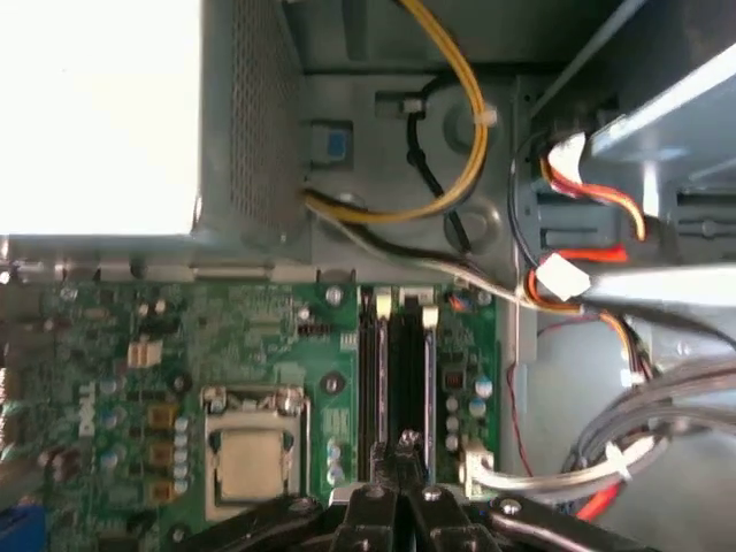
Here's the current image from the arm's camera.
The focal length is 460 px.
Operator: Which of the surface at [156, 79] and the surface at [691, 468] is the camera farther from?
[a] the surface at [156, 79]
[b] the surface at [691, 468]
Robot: b
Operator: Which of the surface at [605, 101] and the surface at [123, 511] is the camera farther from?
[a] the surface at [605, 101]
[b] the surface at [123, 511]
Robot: b
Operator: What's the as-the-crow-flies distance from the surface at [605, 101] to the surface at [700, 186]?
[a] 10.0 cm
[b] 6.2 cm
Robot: a
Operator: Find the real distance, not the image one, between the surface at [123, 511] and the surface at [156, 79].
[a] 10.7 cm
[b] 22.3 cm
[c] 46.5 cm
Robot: b
